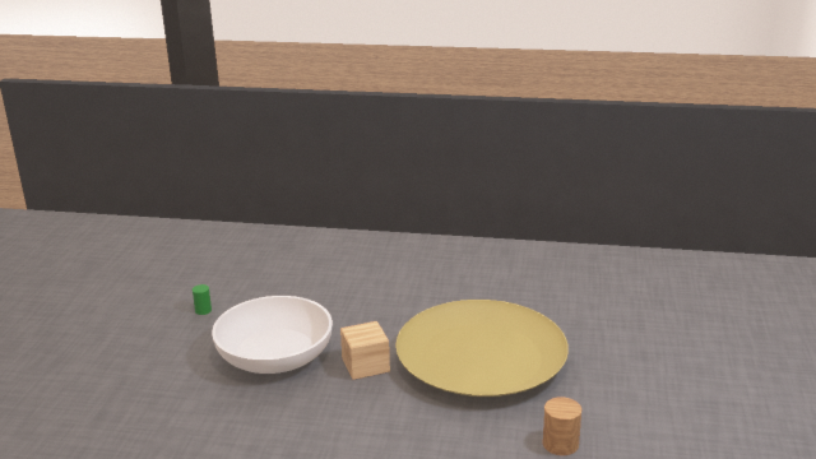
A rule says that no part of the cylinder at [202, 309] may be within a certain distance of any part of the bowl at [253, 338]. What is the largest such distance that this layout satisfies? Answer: 0.069 metres
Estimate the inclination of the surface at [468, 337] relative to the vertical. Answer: 90°
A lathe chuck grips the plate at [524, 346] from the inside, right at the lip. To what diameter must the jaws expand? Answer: 0.200 metres
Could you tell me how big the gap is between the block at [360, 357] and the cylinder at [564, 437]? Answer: 0.206 metres
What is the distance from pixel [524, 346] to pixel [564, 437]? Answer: 0.196 metres
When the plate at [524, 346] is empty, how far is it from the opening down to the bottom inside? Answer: 0.018 metres
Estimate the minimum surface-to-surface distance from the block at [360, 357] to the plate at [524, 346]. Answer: 0.010 metres
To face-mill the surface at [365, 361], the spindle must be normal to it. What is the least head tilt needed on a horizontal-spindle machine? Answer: 0°
